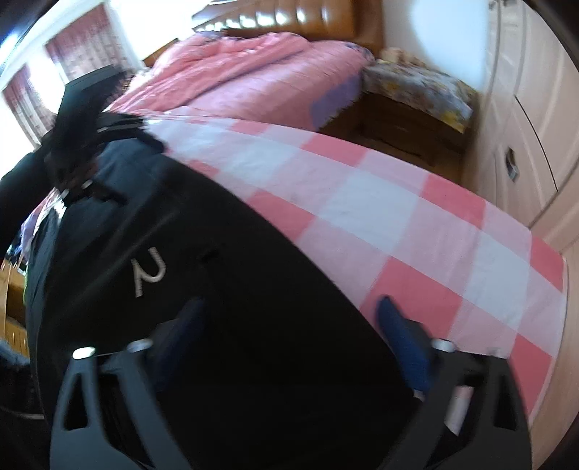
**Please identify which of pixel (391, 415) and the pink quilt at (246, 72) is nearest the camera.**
Pixel (391, 415)

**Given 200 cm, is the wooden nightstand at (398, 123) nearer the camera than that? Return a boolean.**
True

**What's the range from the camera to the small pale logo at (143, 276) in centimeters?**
14.6 cm

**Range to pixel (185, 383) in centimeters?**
10.2 cm

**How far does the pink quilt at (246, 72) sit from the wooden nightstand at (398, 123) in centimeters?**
77.6 cm

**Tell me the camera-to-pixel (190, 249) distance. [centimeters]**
15.0 cm

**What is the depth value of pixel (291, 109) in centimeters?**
65.2 cm

